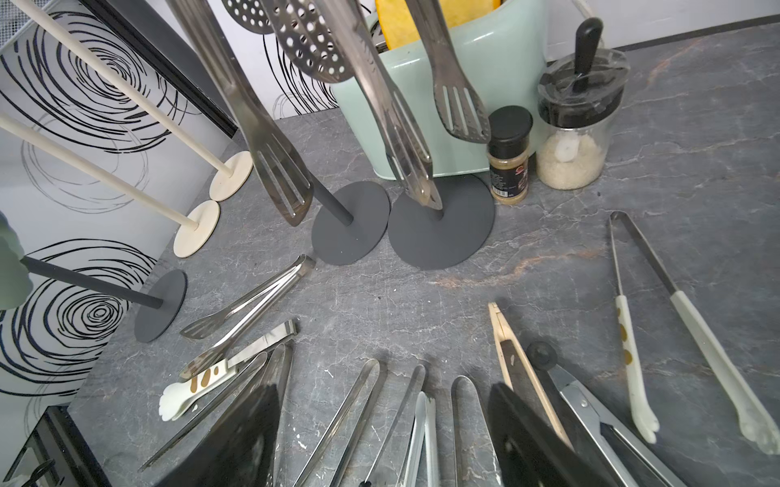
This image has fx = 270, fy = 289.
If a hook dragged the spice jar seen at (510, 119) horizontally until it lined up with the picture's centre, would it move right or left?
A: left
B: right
A
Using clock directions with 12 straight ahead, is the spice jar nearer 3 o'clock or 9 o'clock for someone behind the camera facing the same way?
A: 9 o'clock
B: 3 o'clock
B
